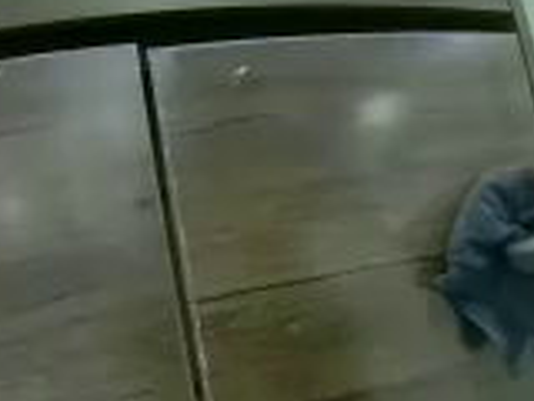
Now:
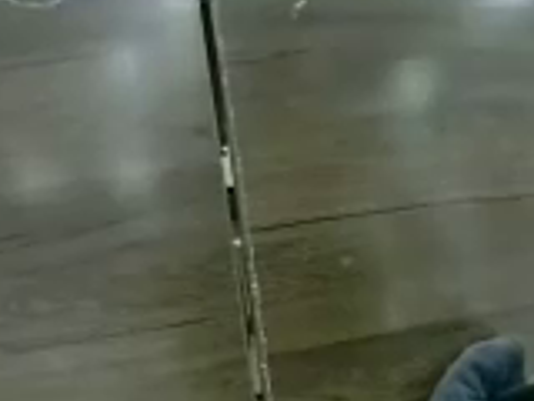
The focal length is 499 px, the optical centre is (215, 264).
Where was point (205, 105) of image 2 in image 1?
[148, 176]
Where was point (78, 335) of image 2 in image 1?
out of view
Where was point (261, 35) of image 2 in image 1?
[204, 103]
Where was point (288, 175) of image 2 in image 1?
[232, 244]
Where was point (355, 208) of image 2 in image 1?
[301, 275]
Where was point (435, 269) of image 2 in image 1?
[384, 330]
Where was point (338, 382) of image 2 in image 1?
out of view
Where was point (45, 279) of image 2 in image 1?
out of view
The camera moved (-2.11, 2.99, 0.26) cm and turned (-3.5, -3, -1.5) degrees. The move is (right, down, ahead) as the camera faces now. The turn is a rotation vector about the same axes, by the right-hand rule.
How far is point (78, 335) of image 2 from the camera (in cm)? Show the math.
In image 1: out of view, so can't triangulate
Depth ≈ 35.8 cm
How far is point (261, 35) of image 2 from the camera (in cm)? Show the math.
In image 1: (204, 103)
Lens distortion: too large to triangulate
Depth ≈ 36.6 cm
